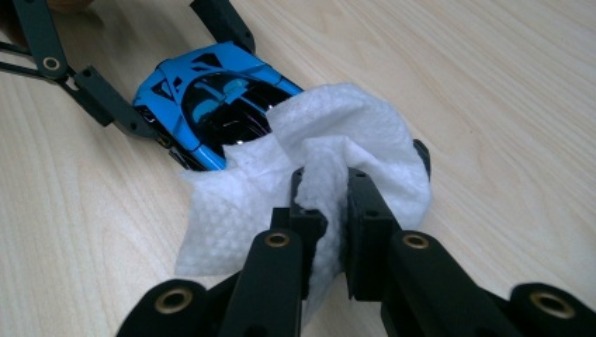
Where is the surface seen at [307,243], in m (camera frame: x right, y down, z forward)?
(0.002, 0.019, 0.075)

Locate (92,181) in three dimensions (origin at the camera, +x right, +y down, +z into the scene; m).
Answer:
(-0.100, 0.007, 0.148)

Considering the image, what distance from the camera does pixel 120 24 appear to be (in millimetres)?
203

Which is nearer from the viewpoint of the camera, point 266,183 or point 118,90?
point 266,183

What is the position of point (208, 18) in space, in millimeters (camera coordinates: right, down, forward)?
(-50, -84, 171)

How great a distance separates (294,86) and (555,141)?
151 mm

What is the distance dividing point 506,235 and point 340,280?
84 millimetres

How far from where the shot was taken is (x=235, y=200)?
0.09m

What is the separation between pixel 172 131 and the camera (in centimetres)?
13.7

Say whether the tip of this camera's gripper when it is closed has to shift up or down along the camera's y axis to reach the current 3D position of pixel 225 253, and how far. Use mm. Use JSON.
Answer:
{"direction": "down", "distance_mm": 20}

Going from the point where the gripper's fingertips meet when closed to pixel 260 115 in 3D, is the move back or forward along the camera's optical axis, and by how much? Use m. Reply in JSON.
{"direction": "forward", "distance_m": 0.023}

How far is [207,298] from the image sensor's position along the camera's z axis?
0.181ft

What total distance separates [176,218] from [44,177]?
2.78 inches

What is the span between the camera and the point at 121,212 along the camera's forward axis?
142mm

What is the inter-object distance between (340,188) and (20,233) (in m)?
0.15

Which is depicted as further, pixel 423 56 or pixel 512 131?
pixel 423 56

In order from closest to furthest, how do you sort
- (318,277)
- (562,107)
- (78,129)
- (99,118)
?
(318,277) → (99,118) → (78,129) → (562,107)

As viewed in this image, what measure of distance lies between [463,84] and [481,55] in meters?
0.03

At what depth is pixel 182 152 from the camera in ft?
0.45

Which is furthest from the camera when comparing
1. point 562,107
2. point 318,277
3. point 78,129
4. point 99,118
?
point 562,107

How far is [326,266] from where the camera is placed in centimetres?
7.8

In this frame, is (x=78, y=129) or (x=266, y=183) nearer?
(x=266, y=183)

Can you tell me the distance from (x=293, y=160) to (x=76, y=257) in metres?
0.11

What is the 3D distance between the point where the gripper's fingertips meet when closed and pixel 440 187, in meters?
0.08

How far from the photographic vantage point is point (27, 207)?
14.1 cm

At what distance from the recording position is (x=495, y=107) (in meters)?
0.18

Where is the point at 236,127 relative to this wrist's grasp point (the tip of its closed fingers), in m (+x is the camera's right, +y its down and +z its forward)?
(-0.036, -0.025, 0.025)
